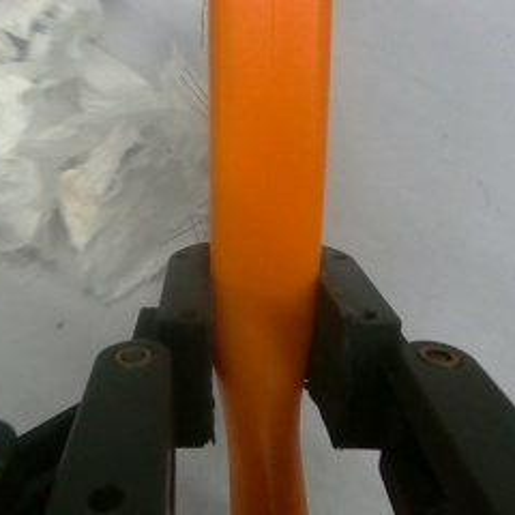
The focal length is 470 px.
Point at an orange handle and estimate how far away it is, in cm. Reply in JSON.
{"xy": [269, 33], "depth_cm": 7.8}
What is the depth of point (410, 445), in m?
0.068
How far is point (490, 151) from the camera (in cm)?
17.3
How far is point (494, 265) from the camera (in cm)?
16.6
